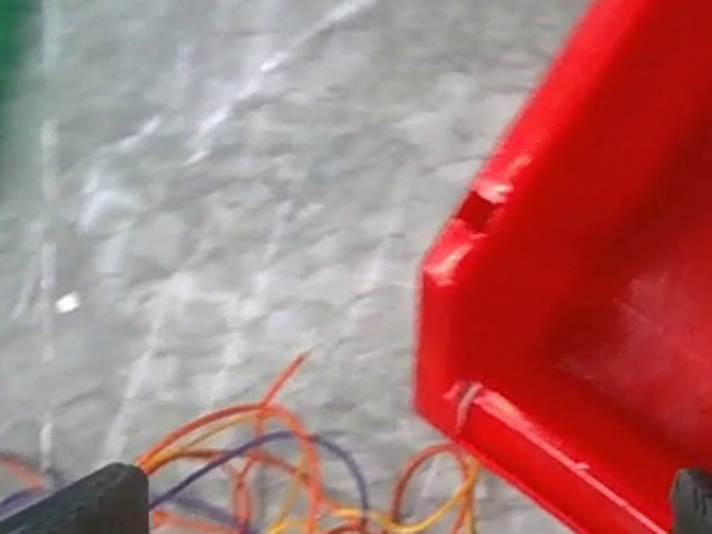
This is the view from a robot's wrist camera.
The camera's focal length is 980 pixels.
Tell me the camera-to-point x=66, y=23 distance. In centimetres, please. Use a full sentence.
Point x=66, y=23 has a depth from the camera of 34.0 centimeters.
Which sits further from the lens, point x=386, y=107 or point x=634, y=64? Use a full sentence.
Of point x=634, y=64 and point x=386, y=107, the one sitting further away is point x=386, y=107.
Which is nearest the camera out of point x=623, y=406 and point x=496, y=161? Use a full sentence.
In the comparison between point x=623, y=406 and point x=496, y=161, the closer to the camera is point x=496, y=161.
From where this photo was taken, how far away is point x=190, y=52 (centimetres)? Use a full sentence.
The z-distance from the camera to point x=190, y=52 is 31.8 centimeters.
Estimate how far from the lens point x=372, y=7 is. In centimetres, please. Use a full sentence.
From the lens, point x=372, y=7 is about 29.1 centimeters away.
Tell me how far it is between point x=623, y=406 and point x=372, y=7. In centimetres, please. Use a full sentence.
Measured in 3D, the distance from point x=623, y=406 to point x=372, y=7 is 13.4 centimeters.
